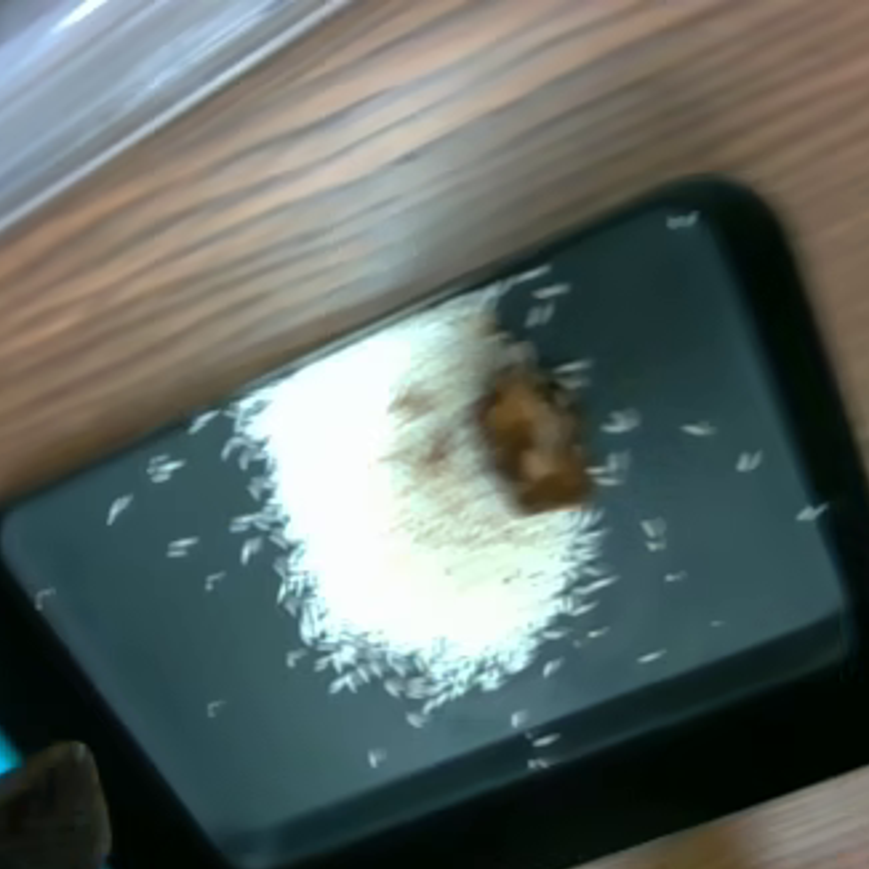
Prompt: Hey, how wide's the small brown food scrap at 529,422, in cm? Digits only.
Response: 2.7

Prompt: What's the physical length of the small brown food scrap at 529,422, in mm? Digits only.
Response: 45

